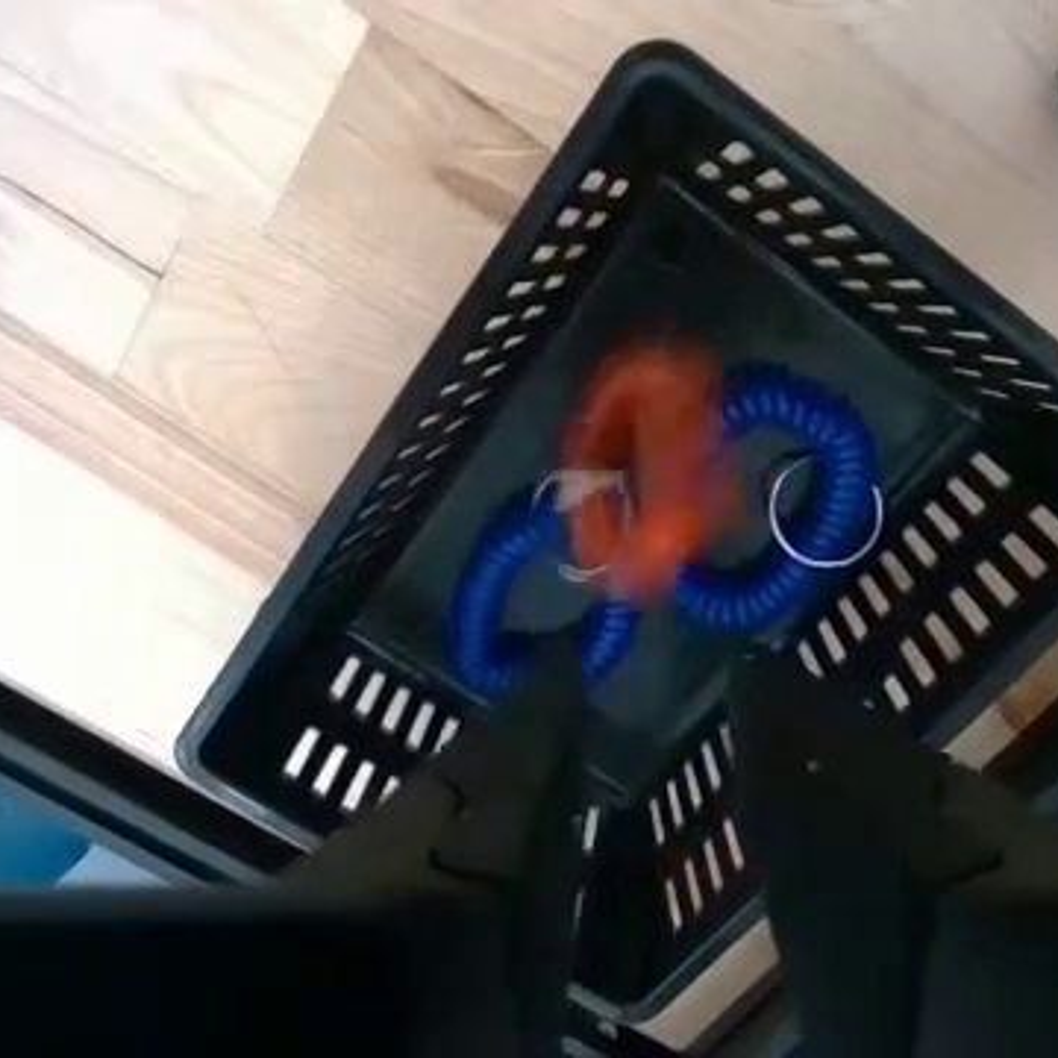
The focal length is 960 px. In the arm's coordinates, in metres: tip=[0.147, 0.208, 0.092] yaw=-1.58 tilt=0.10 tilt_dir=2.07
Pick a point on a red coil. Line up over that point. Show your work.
Red coil: pixel (653, 442)
Where the gripper would land: (670, 428)
Error right in the picture ≈ -0.003 m
Error up in the picture ≈ -0.003 m
Picture right, in the arm's axes = (cos(yaw), sin(yaw)) = (cos(-1.58), sin(-1.58)) = (-0.009, -1.000)
Picture up, in the arm's axes = (-sin(yaw), cos(yaw)) = (1.000, -0.009)
Move = error right · picture right + error up · picture up = -0.003 · (-0.009, -1.000) + (-0.003) · (1.000, -0.009) = (-0.003, 0.003) m
Goal = tip + move = (0.147, 0.208) + (-0.003, 0.003) = (0.144, 0.211) m
Length of the move = √((-0.003)² + 0.003²) = 0.004 m
Lined up already (within 0.02 m)? 0.004 < 0.02, so yes
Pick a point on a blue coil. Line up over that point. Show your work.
Blue coil: pixel (730, 601)
Where the gripper would land: (670, 428)
Error right in the picture ≈ 0.015 m
Error up in the picture ≈ -0.038 m
Picture right, in the arm's axes = (cos(yaw), sin(yaw)) = (cos(-1.58), sin(-1.58)) = (-0.009, -1.000)
Picture up, in the arm's axes = (-sin(yaw), cos(yaw)) = (1.000, -0.009)
Move = error right · picture right + error up · picture up = 0.015 · (-0.009, -1.000) + (-0.038) · (1.000, -0.009) = (-0.038, -0.015) m
Goal = tip + move = (0.147, 0.208) + (-0.038, -0.015) = (0.109, 0.193) m
Length of the move = √((-0.038)² + (-0.015)²) = 0.041 m
Lined up already (within 0.02 m)? 0.041 ≥ 0.02, so no
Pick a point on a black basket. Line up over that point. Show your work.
Black basket: pixel (348, 721)
Where the gripper would land: (670, 428)
Error right in the picture ≈ -0.067 m
Error up in the picture ≈ -0.062 m
Picture right, in the arm's axes = (cos(yaw), sin(yaw)) = (cos(-1.58), sin(-1.58)) = (-0.009, -1.000)
Picture up, in the arm's axes = (-sin(yaw), cos(yaw)) = (1.000, -0.009)
Move = error right · picture right + error up · picture up = -0.067 · (-0.009, -1.000) + (-0.062) · (1.000, -0.009) = (-0.061, 0.068) m
Goal = tip + move = (0.147, 0.208) + (-0.061, 0.068) = (0.086, 0.276) m
Length of the move = √((-0.061)² + 0.068²) = 0.091 m
Lined up already (within 0.02 m)? 0.091 ≥ 0.02, so no
